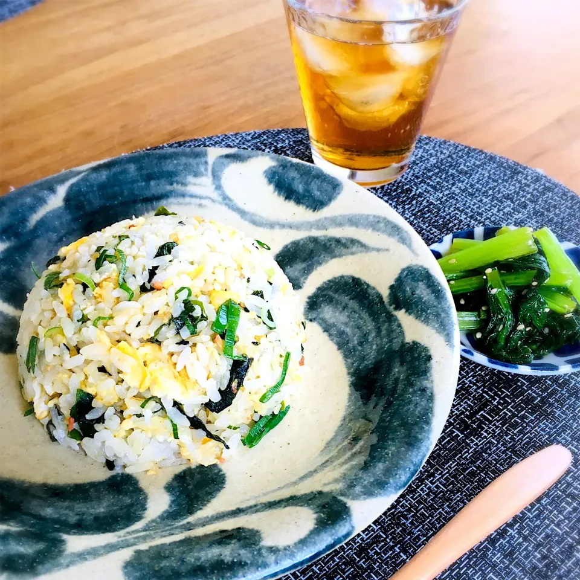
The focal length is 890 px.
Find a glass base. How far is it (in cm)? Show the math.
Location: (362, 173)
Edge pixels: (314, 162), (400, 176)
Size in pixels = √((400 - 314)² + (176 - 162)²) = 87 px
Physical size ≈ 4.7 cm
Distance = focal length × physical size / size in pixels = 890 × 4.7 / 87 = 48.1 cm
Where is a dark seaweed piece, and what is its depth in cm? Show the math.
Location: (231, 385)
Edge pixels: (214, 412), (248, 358)
Size in pixels = √((248 - 214)² + (412 - 358)²) = 64 px
Physical size ≈ 2.5 cm
Distance = focal length × physical size / size in pixels = 890 × 2.5 / 64 = 34.8 cm
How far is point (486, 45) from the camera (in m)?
0.632
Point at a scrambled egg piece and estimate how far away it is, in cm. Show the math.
Location: (164, 374)
Edge pixels: (139, 347), (185, 397)
Size in pixels = √((185 - 139)² + (397 - 347)²) = 68 px
Physical size ≈ 2.6 cm
Distance = focal length × physical size / size in pixels = 890 × 2.6 / 68 = 34.0 cm
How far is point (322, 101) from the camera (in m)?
0.455
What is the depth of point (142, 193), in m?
0.422
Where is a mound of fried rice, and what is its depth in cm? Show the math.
Location: (159, 344)
Edge pixels: (19, 368), (302, 318)
Size in pixels = √((302 - 19)² + (368 - 318)²) = 287 px
Physical size ≈ 11.4 cm
Distance = focal length × physical size / size in pixels = 890 × 11.4 / 287 = 35.4 cm
